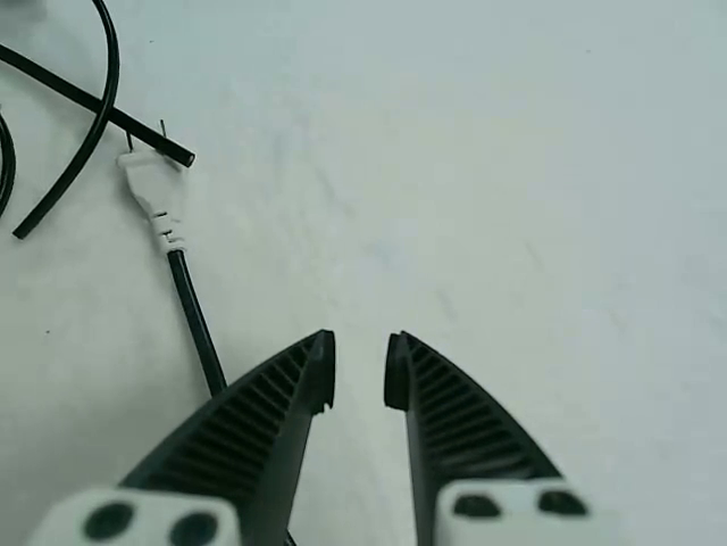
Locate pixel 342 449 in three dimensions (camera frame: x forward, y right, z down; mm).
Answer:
(166, -5, 59)

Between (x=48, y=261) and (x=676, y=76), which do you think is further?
(x=676, y=76)

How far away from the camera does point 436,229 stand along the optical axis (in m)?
0.202

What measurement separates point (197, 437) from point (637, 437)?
0.158 m

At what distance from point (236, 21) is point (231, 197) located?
0.089m

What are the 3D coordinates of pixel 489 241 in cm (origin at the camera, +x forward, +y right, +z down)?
(20.4, 5.2, -1.0)

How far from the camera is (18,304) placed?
0.168 meters

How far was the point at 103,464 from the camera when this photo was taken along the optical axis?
154 millimetres

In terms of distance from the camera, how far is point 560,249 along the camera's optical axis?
0.680 ft

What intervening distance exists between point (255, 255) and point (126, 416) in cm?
6.6

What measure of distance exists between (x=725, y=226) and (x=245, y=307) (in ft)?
0.675

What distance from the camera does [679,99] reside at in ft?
0.823

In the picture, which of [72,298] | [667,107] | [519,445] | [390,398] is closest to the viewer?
[519,445]

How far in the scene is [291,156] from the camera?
8.10 inches

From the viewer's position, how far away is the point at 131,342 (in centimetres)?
16.8

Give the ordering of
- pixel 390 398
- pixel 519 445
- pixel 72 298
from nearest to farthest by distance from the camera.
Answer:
pixel 519 445 < pixel 390 398 < pixel 72 298

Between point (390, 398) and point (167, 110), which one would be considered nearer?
point (390, 398)

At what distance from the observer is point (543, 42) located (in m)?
0.252

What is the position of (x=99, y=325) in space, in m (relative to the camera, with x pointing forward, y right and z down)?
(0.169, -0.084, 0.019)

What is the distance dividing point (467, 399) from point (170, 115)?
163 mm

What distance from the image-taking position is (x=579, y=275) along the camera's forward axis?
0.669ft

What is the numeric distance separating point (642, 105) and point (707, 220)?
6.2 cm

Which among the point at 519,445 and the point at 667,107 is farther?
the point at 667,107
